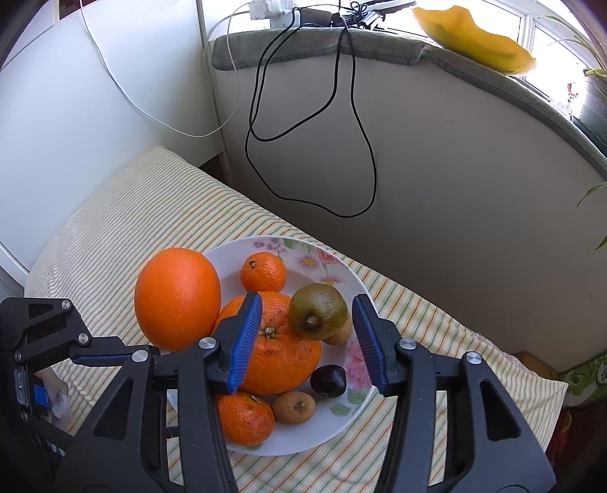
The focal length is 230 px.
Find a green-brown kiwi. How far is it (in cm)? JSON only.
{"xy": [317, 310], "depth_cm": 11.3}
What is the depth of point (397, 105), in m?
0.250
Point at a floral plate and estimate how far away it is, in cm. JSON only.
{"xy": [308, 264], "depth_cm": 19.6}
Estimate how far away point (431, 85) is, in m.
0.202
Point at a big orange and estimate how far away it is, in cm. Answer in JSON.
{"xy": [178, 293], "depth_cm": 12.3}
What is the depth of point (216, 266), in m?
0.196
